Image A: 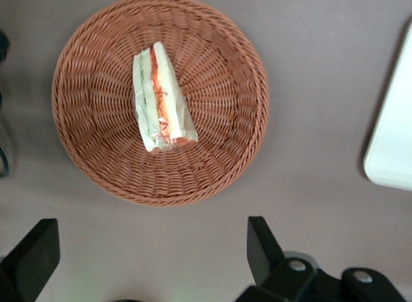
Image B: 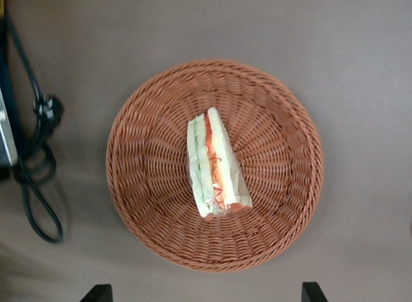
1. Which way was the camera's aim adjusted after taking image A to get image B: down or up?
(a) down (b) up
b
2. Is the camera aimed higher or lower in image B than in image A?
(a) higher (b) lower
a
